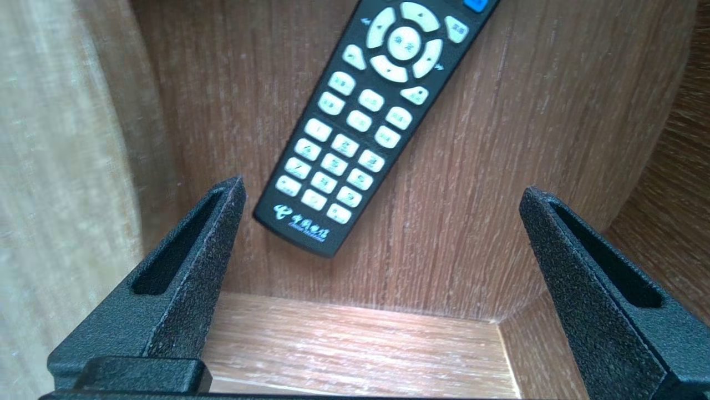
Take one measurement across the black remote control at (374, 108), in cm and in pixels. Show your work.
Real span ≈ 4.8 cm
Edges: (322, 75), (412, 133)
Span in pixels = √((412 − 322)² + (133 − 75)²) = 107 px
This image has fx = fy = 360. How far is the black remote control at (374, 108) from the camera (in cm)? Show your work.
Depth = focal length × real span ÷ span in pixels = 360 × 4.8 ÷ 107 = 16.1 cm
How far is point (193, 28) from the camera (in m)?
0.17
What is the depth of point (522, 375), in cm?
20.2
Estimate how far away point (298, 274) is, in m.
0.23
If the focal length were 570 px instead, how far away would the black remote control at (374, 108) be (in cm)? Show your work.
Depth = focal length × real span ÷ span in pixels = 570 × 4.8 ÷ 107 = 25.6 cm
